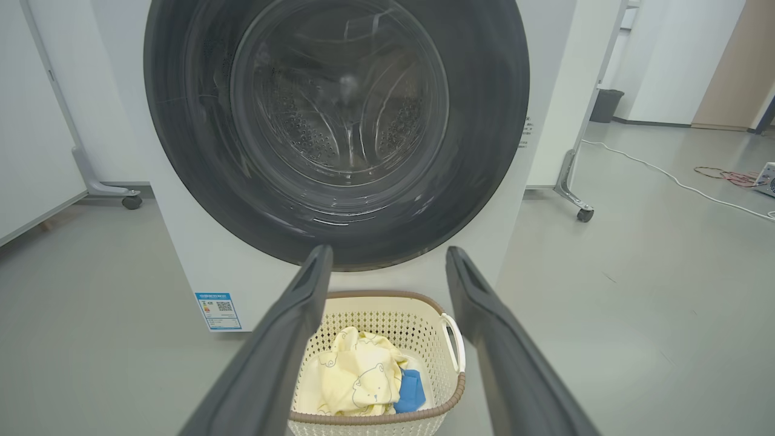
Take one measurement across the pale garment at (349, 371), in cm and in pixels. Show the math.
Actual span ≈ 13.7 cm
Opposite edges: (320, 371), (400, 371)
Span in the image = 400 − 320 = 80 px
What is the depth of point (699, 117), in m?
2.806
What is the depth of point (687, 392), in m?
0.551
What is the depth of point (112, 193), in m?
1.073
